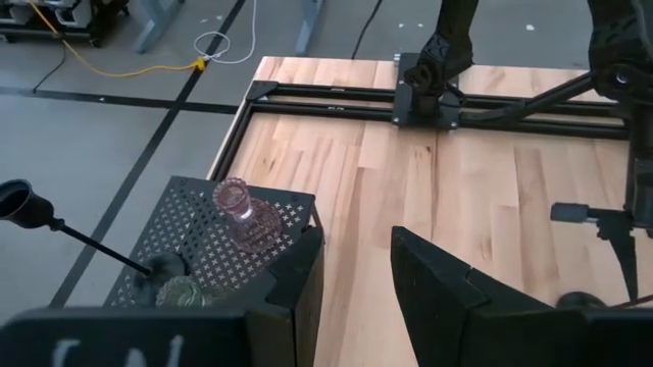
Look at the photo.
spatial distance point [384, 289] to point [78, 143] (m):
2.24
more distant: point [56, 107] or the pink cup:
point [56, 107]
